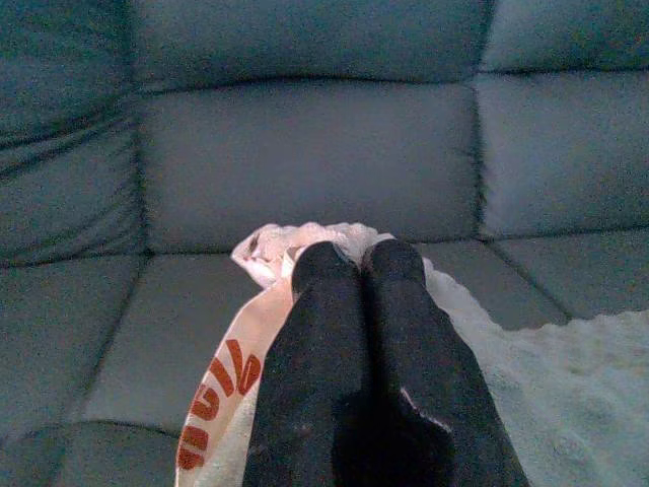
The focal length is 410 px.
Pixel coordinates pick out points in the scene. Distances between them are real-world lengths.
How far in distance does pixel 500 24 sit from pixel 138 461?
742 mm

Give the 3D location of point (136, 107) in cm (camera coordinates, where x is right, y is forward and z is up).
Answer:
(-28.8, 62.1, 20.6)

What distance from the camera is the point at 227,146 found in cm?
61.7

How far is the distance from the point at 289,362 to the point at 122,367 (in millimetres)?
440

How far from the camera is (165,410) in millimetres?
389

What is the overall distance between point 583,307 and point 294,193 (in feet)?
1.385

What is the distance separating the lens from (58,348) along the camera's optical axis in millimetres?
449

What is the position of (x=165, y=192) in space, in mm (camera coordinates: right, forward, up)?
(-243, 621, 77)

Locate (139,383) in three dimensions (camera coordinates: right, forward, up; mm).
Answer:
(-190, 416, -141)

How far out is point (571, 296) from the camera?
0.551 m

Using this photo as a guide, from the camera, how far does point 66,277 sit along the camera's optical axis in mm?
559

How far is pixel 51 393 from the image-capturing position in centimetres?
40.0

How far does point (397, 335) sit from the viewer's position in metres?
0.065

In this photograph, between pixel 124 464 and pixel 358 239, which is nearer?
pixel 358 239

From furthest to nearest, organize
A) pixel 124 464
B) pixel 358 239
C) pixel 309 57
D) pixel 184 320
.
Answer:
pixel 309 57 → pixel 184 320 → pixel 124 464 → pixel 358 239

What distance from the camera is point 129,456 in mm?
345

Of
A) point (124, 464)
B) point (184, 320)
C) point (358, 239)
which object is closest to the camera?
point (358, 239)

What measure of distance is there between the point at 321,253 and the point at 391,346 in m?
0.036

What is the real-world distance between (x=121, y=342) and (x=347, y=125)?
0.430 meters

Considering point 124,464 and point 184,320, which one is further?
point 184,320

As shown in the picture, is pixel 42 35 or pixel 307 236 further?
pixel 42 35

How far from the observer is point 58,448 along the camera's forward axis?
0.349 meters

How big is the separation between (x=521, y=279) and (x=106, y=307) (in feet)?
1.836
